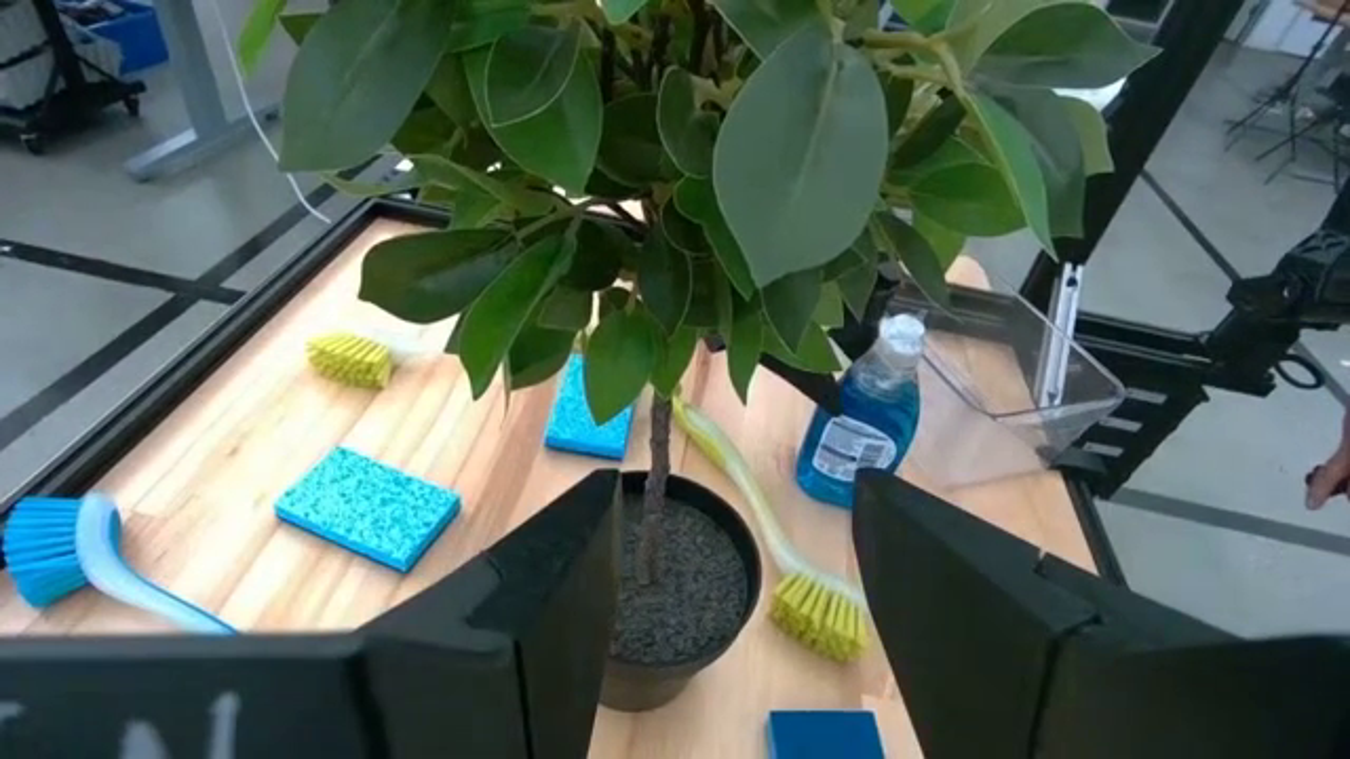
If the small blue bottle @ (855, 441) and the blue sponge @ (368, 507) swapped places, which way would the small blue bottle @ (855, 441) have to move across the image, right or left?

Left.

In a horizontally mirrored copy of this shot, the small blue bottle @ (855, 441) sits on which side of the blue sponge, right or left?

Left.

